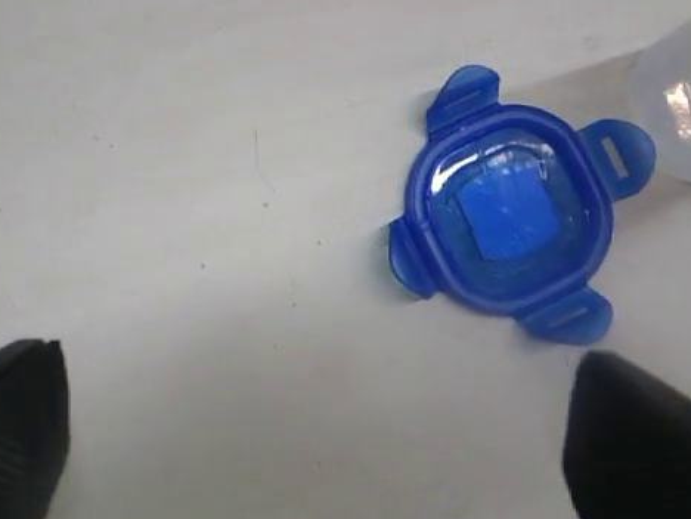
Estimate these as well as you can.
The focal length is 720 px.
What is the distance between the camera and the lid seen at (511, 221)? about 306 millimetres
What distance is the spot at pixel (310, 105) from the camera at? about 298 millimetres
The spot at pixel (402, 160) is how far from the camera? about 302 millimetres
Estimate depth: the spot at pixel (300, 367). about 289 millimetres
